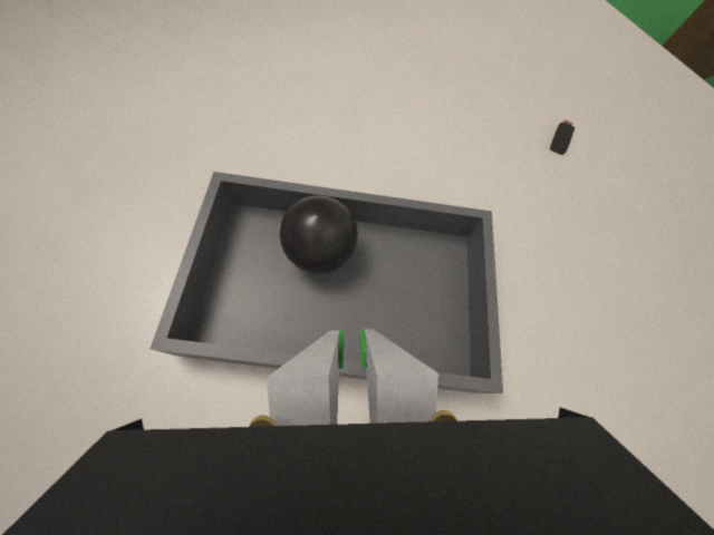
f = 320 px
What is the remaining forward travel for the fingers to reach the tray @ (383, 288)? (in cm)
I'd say 8.1 centimetres.
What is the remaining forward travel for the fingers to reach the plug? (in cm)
I'd say 16.3 centimetres.
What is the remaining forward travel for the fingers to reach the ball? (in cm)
I'd say 5.2 centimetres.
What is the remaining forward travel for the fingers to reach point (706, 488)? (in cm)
I'd say 2.6 centimetres.
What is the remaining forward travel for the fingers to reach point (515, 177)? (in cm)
I'd say 14.4 centimetres.
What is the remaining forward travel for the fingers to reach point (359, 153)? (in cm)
I'd say 14.8 centimetres.
